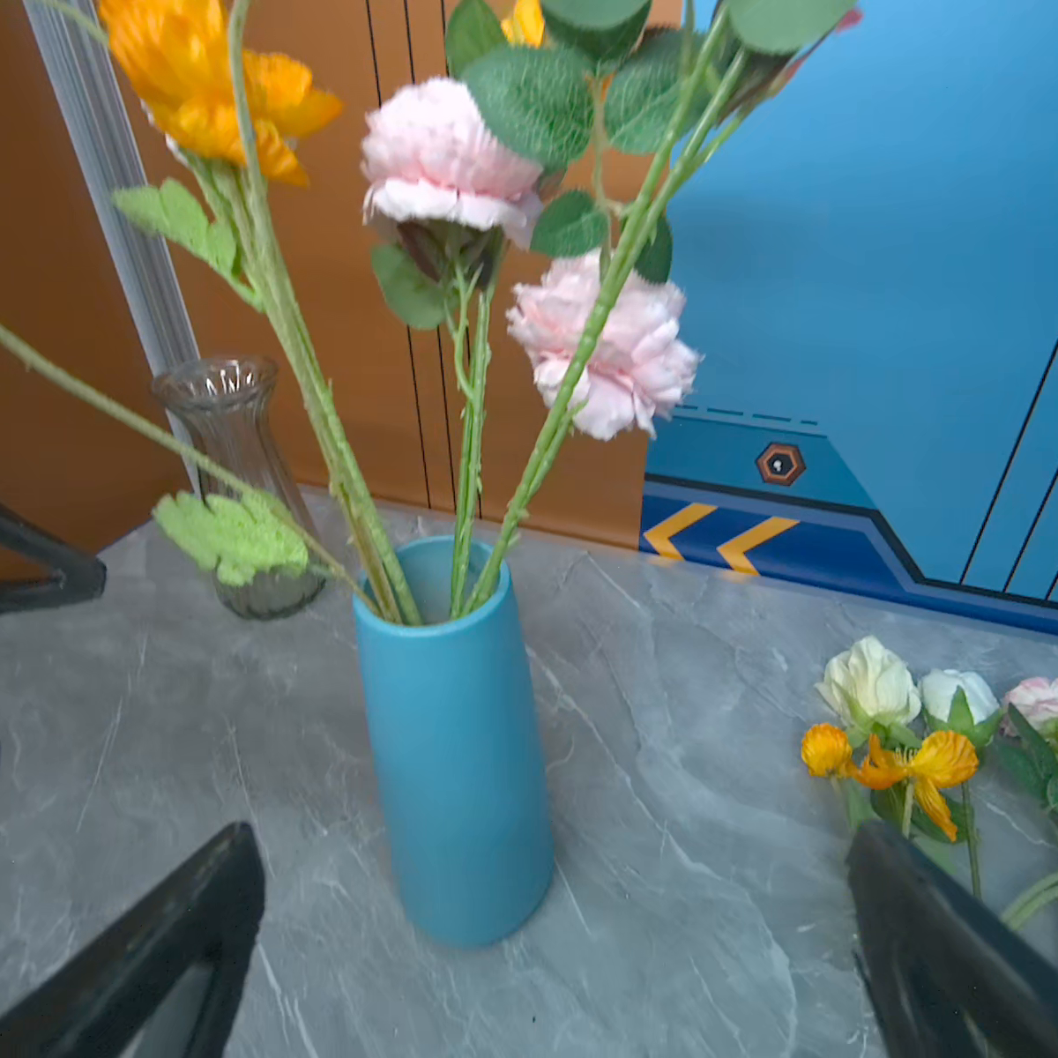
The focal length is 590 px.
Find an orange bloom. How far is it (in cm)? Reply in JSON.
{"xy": [942, 765], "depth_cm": 35.8}
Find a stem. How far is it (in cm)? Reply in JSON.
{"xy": [266, 266], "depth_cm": 22.0}
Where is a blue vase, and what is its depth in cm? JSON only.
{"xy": [448, 689], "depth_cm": 25.2}
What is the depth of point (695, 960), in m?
0.340
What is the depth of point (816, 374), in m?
0.545
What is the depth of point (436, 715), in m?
0.258
